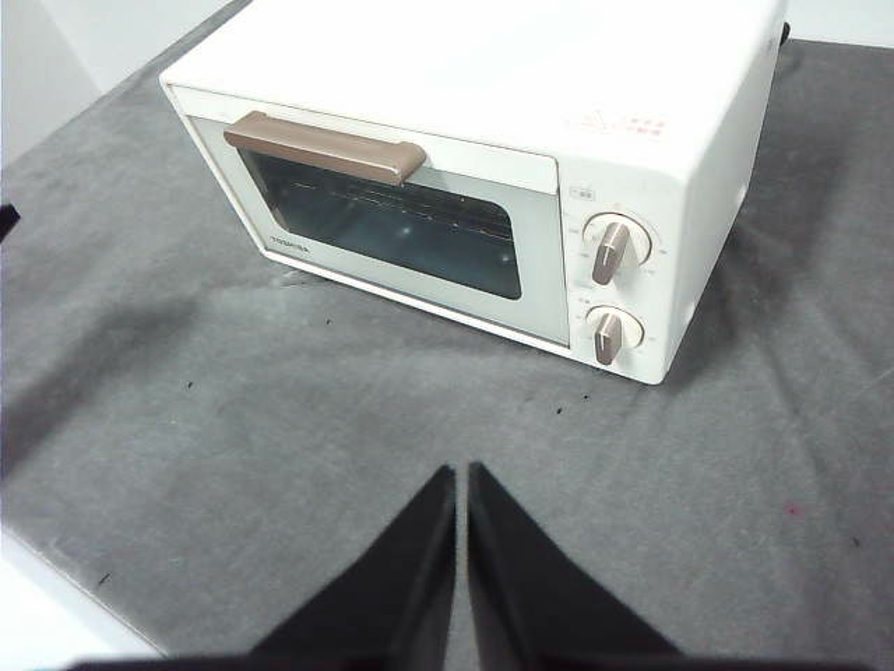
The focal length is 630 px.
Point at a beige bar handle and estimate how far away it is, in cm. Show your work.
Location: (352, 154)
Opposite edges: (320, 167), (327, 130)
Size in the image = sqrt((327 - 320)**2 + (167 - 130)**2) = 38 px
Real size ~ 2.3 cm
Depth = focal length * real size / size in the image = 630 * 2.3 / 38 = 38.1 cm
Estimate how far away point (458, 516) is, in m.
0.413
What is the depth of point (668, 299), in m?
0.350
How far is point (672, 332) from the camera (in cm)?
38.7
